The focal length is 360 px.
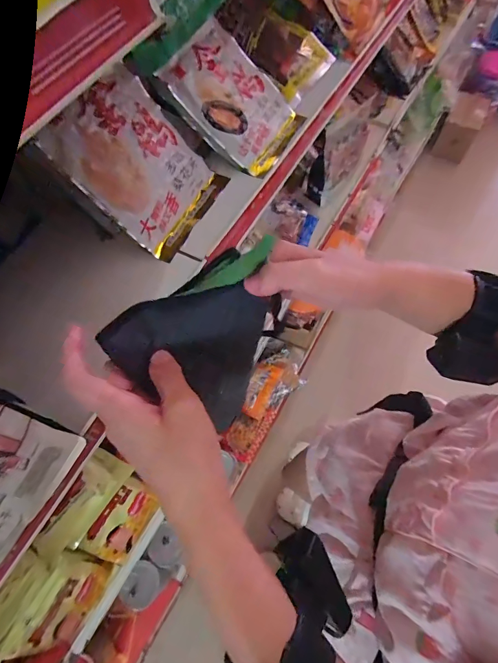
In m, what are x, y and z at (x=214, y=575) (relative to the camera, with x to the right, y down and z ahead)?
(-0.021, 0.150, 0.222)

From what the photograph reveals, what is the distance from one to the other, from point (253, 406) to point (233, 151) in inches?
30.33

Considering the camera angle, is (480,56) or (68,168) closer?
(68,168)

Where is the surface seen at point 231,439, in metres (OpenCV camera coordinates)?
(-0.053, 0.337, 1.123)

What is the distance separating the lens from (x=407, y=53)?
1.189 meters

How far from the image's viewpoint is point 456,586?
0.192 metres

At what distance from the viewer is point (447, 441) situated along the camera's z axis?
0.263 meters

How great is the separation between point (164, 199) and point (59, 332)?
0.821ft

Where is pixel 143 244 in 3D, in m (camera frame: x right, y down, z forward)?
(-0.154, -0.126, 0.524)

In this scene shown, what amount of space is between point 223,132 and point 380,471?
21.24 inches

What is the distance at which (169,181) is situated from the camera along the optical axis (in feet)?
1.785

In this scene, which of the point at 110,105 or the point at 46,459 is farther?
the point at 110,105

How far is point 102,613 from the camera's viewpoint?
0.651m

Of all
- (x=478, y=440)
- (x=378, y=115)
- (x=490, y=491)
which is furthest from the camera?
(x=378, y=115)

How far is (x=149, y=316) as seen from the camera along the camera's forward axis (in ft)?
0.872

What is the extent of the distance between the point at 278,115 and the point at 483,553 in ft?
2.206

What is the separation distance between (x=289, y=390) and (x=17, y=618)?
0.833m

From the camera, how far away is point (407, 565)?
232mm

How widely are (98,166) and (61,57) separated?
277mm

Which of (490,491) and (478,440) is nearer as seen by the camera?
(490,491)

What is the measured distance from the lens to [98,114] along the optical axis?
1.546ft

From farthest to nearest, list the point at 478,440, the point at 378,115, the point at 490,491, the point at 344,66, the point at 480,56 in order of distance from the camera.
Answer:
the point at 480,56 → the point at 378,115 → the point at 344,66 → the point at 478,440 → the point at 490,491

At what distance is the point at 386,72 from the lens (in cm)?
112.9
